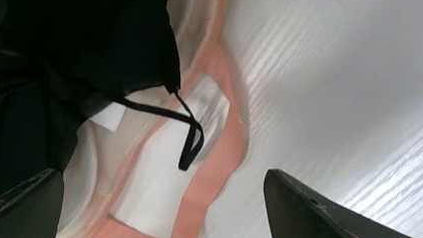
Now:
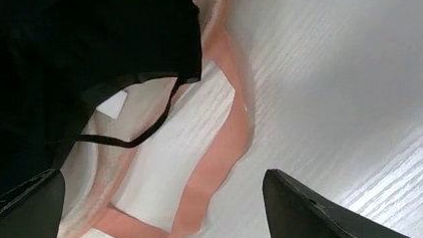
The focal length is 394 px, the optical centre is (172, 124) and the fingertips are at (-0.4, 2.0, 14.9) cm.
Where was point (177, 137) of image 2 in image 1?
[174, 149]
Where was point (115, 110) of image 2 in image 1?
[114, 123]
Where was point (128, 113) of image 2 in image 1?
[127, 126]
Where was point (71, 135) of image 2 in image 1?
[71, 144]
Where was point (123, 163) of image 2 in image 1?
[122, 174]
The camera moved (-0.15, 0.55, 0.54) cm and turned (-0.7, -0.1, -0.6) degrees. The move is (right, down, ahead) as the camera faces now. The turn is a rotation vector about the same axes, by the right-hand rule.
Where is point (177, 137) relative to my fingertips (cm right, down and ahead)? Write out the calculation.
In image 1: (174, 149)
Lens distortion: small
Without the rotation = (174, 149) rotated by (0.7, 0.1, 0.6) degrees = (174, 144)
Disparity in y = 144 - 137 = 7 px, too small to triangulate
Depth: about 27.1 cm
Right of the camera = (x - centre x) * depth / focal length = (177 - 172) * 27.1 / 394 = 0.3 cm
Down from the camera = (y - centre y) * depth / focal length = (137 - 124) * 27.1 / 394 = 0.9 cm
From the fingertips = (right, down, depth) - fingertips = (0.3, 0.9, 27.1) - (-0.4, 2.0, 14.9) = (0.7, -1.1, 12.2) cm
Between the fingers? no
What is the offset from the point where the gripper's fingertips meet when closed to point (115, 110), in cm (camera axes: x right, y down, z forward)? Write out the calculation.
In image 1: (114, 123)
Lens distortion: small
Without the rotation = (114, 123) rotated by (0.7, 0.1, 0.6) degrees = (115, 118)
Disparity in y = 118 - 110 = 8 px, too small to triangulate
Depth: about 27.5 cm
Right of the camera = (x - centre x) * depth / focal length = (115 - 172) * 27.5 / 394 = -4.0 cm
Down from the camera = (y - centre y) * depth / focal length = (110 - 124) * 27.5 / 394 = -1.0 cm
From the fingertips = (right, down, depth) - fingertips = (-4.0, -1.0, 27.5) - (-0.4, 2.0, 14.9) = (-3.6, -3.0, 12.6) cm
Between the fingers? no
